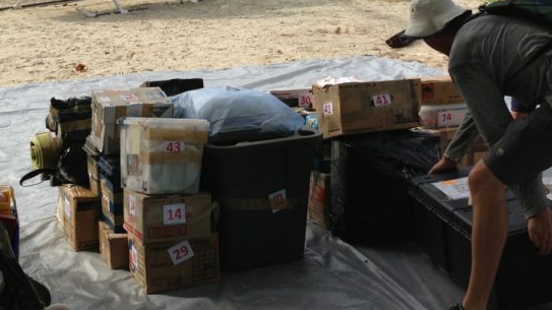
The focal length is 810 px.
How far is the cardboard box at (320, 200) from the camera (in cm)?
401.2
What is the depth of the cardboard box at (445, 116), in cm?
439.8
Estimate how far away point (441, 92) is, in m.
4.379
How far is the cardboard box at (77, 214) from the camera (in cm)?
370.1
